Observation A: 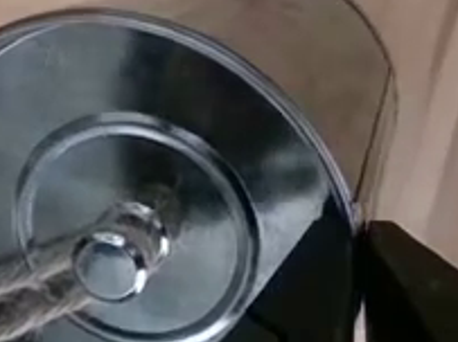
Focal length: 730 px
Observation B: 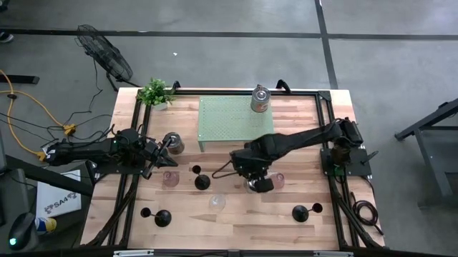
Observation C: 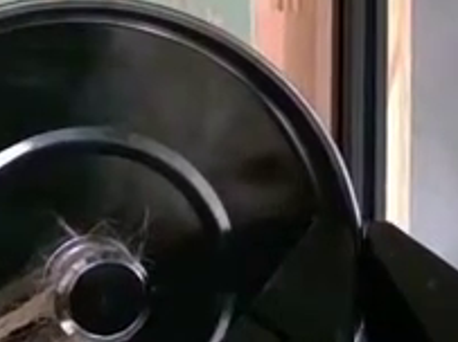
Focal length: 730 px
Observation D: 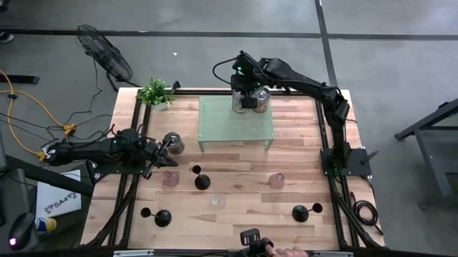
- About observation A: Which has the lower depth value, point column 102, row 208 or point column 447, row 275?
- Point column 447, row 275
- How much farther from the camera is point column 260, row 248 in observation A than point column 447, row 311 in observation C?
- 0.043m
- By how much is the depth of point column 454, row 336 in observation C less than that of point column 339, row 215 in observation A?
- 0.039m
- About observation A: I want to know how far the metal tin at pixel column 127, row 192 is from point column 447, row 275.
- 0.056m
